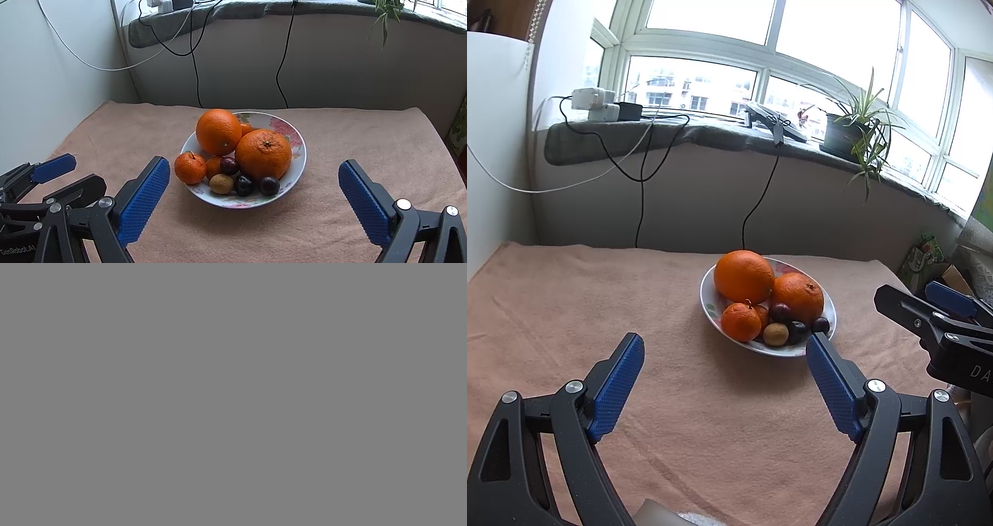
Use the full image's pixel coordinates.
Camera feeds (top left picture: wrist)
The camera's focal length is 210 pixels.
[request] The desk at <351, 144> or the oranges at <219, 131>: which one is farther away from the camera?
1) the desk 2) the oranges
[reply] 1)
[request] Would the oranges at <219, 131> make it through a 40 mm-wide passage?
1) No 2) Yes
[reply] 1)
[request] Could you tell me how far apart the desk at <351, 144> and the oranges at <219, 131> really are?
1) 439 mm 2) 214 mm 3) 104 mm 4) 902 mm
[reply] 2)
